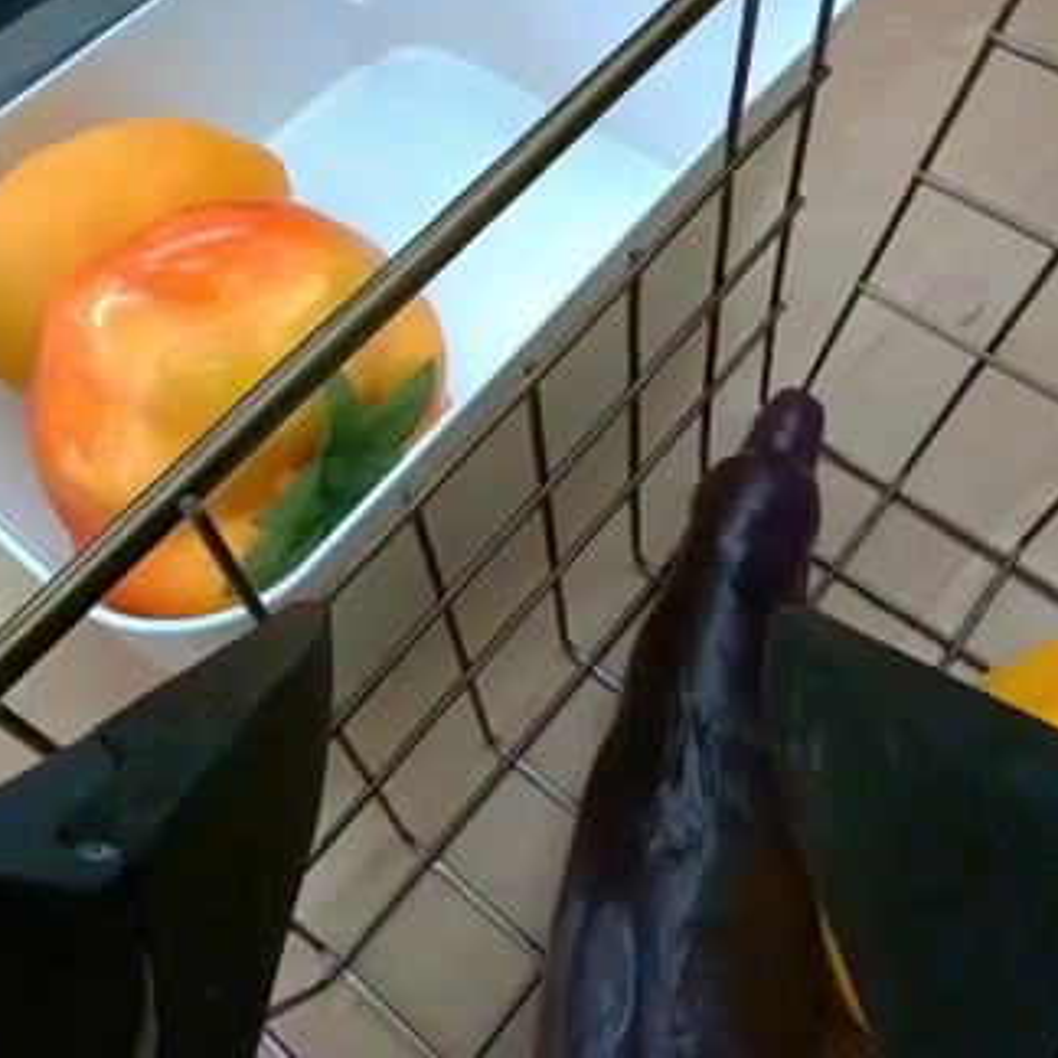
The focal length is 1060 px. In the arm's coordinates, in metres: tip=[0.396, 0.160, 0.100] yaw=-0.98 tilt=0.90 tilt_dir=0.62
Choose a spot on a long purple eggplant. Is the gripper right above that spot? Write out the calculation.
Long purple eggplant: pixel (706, 765)
Going straight down, the gripper lands at: (525, 877)
Error right in the image ~ 0.026 m
Error up in the image ~ 0.004 m
Image right, in the arm's axes = (cos(yaw), sin(yaw)) = (cos(-0.98), sin(-0.98)) = (0.557, -0.830)
Image up, in the arm's axes = (-sin(yaw), cos(yaw)) = (0.830, 0.557)
Move = error right * image right + error up * image up = 0.026 * (0.557, -0.830) + 0.004 * (0.830, 0.557) = (0.018, -0.019) m
Target = tip + move = (0.396, 0.160) + (0.018, -0.019) = (0.414, 0.141) m
Distance to move = sqrt(0.018**2 + (-0.019)**2) = 0.026 m
Lined up (within 0.02 m)? 0.026 >= 0.02, so no
